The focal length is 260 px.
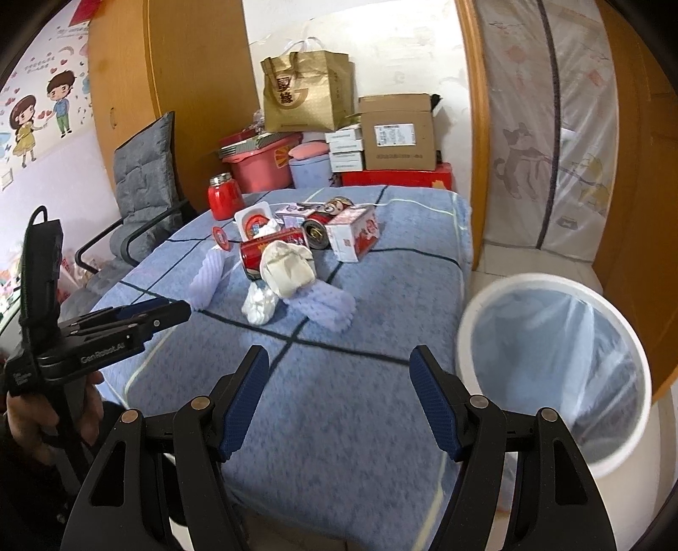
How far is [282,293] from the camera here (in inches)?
9.26

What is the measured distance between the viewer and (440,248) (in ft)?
1.053

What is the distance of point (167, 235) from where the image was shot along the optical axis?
61.9 centimetres

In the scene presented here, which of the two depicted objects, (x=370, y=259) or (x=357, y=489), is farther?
(x=370, y=259)

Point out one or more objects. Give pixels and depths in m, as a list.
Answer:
- bin (551, 293): 0.238 m

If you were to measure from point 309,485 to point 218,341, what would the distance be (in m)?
0.169

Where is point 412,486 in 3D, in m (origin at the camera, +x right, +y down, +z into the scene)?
(0.048, 0.128, 0.124)

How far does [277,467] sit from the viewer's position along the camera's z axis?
0.462ft

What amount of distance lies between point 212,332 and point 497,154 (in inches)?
51.13

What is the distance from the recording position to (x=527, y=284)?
0.810 feet

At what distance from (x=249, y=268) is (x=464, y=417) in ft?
0.944

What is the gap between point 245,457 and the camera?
0.484 feet

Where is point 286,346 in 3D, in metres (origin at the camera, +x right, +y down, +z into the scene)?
(-0.046, 0.055, 0.229)

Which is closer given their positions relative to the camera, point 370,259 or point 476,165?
point 370,259

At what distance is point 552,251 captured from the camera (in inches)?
41.91

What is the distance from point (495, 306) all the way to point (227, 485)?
30.1cm

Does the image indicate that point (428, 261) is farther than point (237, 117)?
No

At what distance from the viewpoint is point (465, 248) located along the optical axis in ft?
1.207
